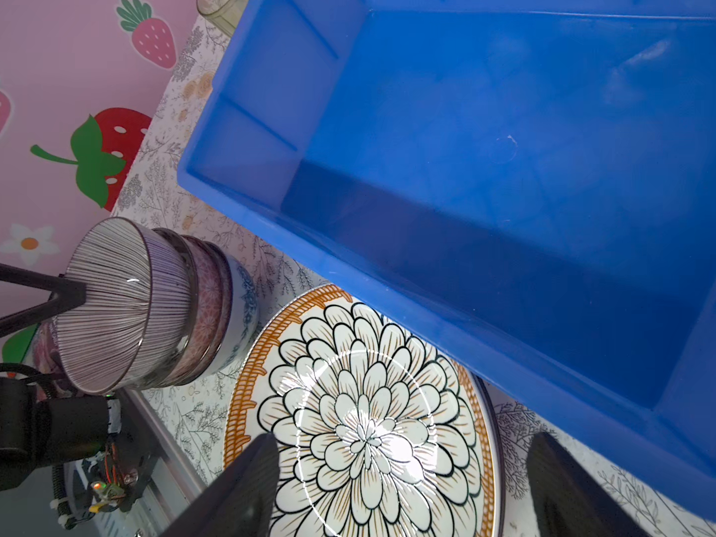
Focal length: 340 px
If the petal-patterned round plate located at (377, 415) were picked up and set down at the blue plastic bin located at (575, 164), it would have traveled across the image to the right.
Vertical direction of the petal-patterned round plate located at (377, 415) from the blue plastic bin located at (575, 164) in the frame: down
